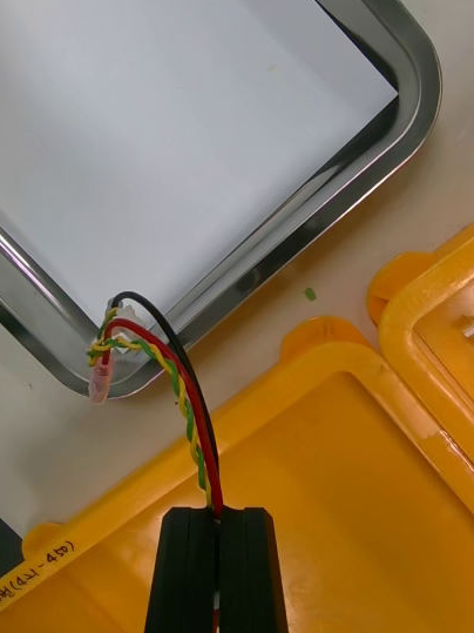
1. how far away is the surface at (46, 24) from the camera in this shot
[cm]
23.6 centimetres
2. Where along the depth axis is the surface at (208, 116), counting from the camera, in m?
0.244 metres
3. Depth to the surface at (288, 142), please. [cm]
24.4 centimetres
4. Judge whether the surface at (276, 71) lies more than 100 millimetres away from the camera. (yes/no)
yes
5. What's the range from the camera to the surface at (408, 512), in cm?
31.0 centimetres
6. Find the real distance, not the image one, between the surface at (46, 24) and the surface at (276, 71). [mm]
126 millimetres
